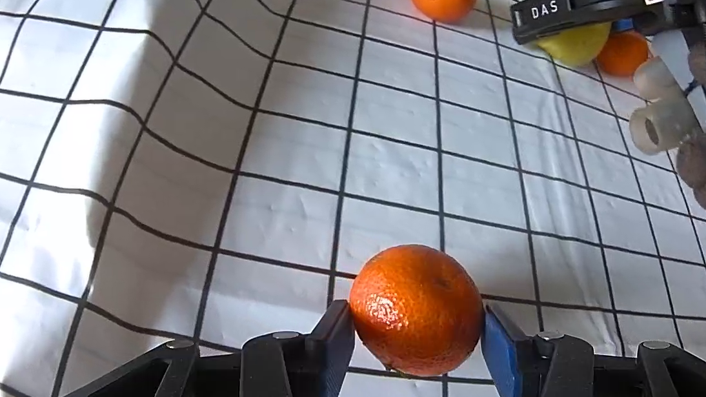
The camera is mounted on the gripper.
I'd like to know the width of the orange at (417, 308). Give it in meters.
It measures about 0.041 m.
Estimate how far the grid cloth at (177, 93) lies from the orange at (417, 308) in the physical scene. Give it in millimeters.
146 mm
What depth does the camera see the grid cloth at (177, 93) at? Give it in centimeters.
About 19.4 cm from the camera.
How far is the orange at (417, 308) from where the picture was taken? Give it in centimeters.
It's about 13.2 cm away.
